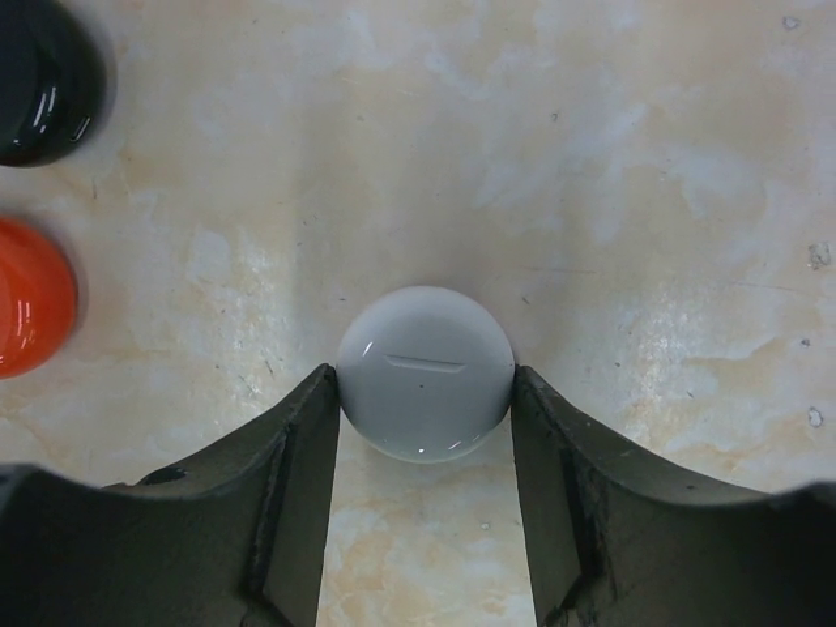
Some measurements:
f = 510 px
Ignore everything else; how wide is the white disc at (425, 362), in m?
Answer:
0.046 m or so.
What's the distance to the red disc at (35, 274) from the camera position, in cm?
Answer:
Roughly 14.5 cm from the viewpoint.
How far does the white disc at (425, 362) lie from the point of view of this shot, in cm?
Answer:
The camera is 13.1 cm from the white disc at (425, 362).
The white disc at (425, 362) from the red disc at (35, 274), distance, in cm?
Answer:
About 11.5 cm.
